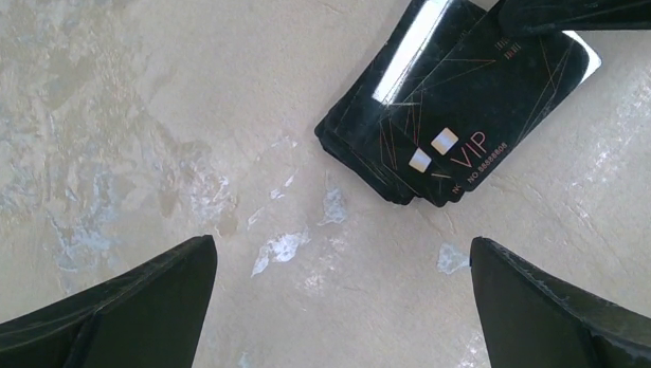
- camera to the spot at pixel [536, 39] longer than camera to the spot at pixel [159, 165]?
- No.
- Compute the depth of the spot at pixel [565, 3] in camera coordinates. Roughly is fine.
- 169mm.
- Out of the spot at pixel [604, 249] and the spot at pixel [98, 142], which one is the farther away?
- The spot at pixel [98, 142].
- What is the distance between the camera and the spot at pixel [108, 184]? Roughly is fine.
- 275mm.
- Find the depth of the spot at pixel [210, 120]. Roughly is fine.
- 260mm.
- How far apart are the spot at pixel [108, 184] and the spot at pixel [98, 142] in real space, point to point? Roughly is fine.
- 25mm.
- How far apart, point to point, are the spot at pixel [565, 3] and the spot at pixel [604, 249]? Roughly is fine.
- 131mm.
